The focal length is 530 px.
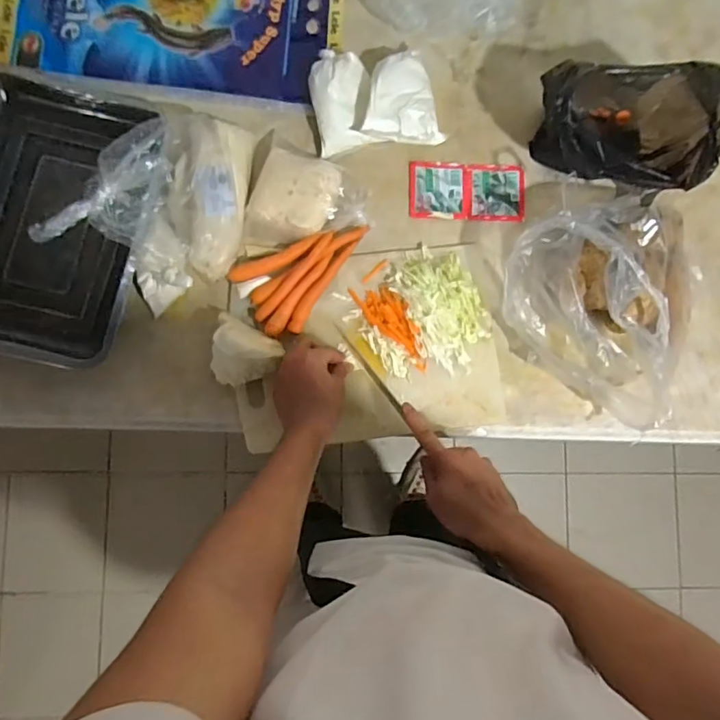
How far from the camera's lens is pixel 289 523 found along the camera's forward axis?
45.7 centimetres

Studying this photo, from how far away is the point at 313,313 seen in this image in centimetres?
68.4

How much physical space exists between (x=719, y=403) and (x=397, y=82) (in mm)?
589

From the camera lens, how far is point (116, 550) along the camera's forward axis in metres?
1.31

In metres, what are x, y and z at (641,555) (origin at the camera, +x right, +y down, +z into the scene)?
(0.715, 0.496, 1.347)

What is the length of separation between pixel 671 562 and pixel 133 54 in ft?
5.11

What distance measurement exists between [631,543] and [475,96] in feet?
3.84

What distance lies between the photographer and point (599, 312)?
0.67 m

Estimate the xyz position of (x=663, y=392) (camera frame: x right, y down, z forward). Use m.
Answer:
(0.339, 0.036, 0.592)

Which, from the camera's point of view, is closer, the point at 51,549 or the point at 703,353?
the point at 703,353

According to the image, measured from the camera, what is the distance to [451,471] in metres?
0.57

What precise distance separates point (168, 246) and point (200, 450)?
772 mm

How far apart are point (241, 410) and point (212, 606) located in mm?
335

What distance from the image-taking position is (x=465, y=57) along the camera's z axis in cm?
72.1

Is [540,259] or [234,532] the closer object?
[234,532]

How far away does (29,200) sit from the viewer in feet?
2.21

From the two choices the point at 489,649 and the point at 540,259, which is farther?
the point at 540,259

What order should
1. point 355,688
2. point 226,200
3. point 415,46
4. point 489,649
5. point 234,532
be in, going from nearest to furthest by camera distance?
point 355,688, point 489,649, point 234,532, point 226,200, point 415,46

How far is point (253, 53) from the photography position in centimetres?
69.7

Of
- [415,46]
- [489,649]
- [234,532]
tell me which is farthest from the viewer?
[415,46]

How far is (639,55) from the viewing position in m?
0.74

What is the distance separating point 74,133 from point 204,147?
0.642ft

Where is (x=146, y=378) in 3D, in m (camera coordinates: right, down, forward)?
(-0.267, 0.023, 0.662)
